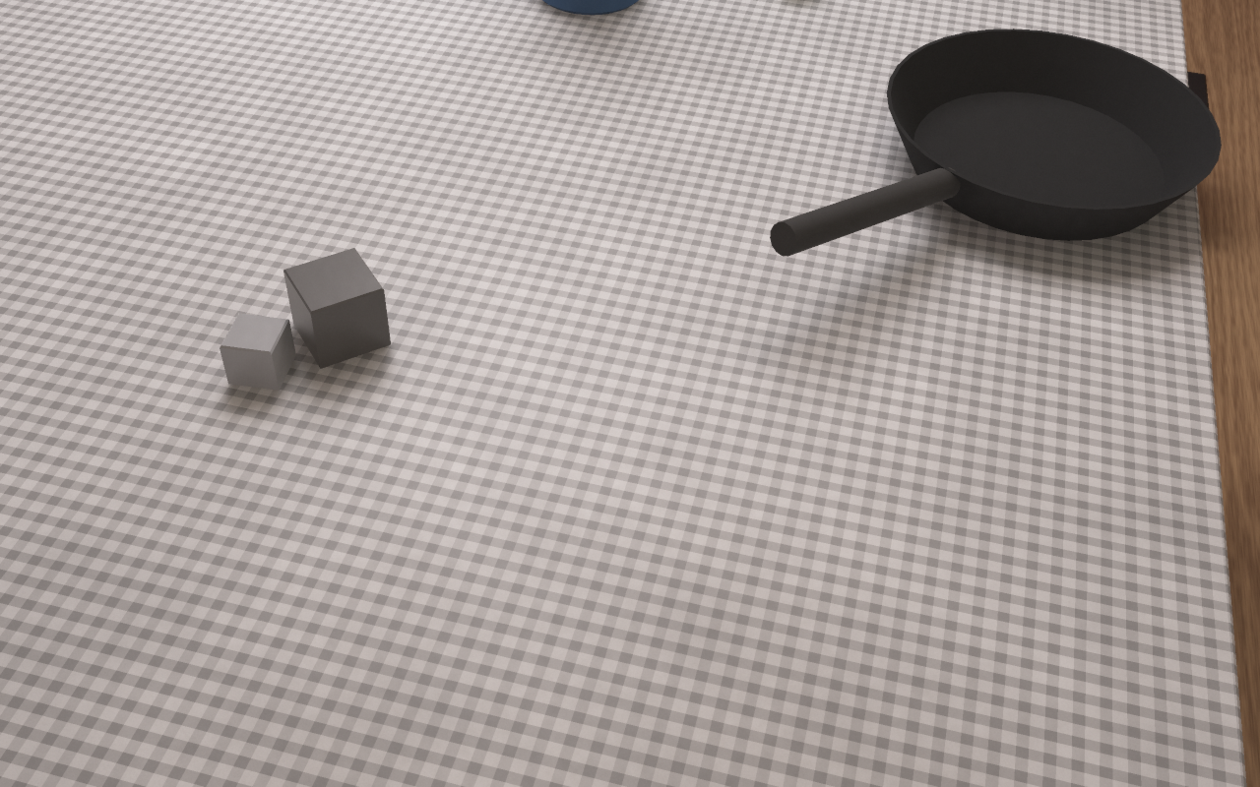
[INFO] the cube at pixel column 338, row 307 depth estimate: 788 mm
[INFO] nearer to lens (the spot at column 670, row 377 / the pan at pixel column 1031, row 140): the spot at column 670, row 377
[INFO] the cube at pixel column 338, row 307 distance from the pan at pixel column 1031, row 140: 551 mm
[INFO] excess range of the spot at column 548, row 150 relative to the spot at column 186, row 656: 329 mm
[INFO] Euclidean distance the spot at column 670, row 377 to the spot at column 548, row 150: 258 mm
